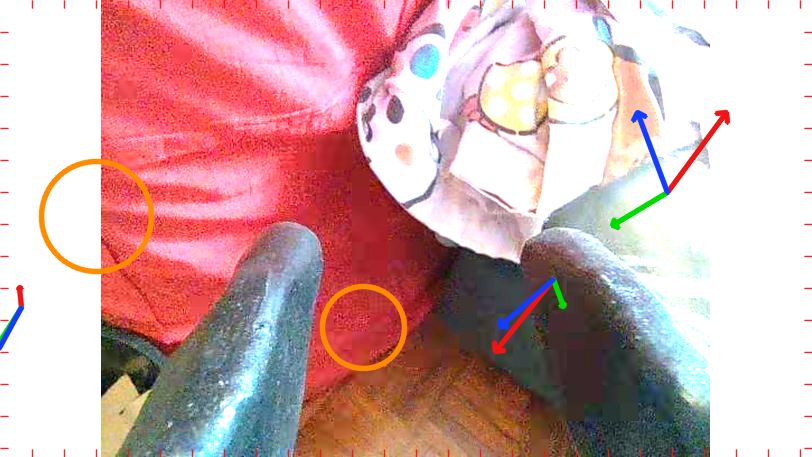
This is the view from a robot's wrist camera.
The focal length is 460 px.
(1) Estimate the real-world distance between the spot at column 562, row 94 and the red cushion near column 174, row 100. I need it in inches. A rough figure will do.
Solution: Straight-line distance, the spot at column 562, row 94 to the red cushion near column 174, row 100: 10 inches.
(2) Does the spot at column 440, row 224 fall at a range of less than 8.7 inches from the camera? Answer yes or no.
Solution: no
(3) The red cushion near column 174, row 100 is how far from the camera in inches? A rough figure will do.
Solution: Looking through the camera, the red cushion near column 174, row 100 is about 9 inches away.
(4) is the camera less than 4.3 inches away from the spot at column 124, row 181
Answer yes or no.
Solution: no
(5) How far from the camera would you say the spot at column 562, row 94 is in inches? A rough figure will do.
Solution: The camera is separated from the spot at column 562, row 94 by 13 inches.
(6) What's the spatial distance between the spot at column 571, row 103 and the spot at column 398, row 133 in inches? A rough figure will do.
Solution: The spot at column 571, row 103 and the spot at column 398, row 133 are 5 inches apart.
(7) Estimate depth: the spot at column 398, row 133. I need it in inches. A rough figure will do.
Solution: Looking through the camera, the spot at column 398, row 133 is about 14 inches away.
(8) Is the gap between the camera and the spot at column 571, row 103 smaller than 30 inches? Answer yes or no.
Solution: yes
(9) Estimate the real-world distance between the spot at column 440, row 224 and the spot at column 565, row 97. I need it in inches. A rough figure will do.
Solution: The distance from the spot at column 440, row 224 to the spot at column 565, row 97 is 6 inches.
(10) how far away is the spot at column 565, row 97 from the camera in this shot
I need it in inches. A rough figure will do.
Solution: The camera depth at the spot at column 565, row 97 is 13 inches.
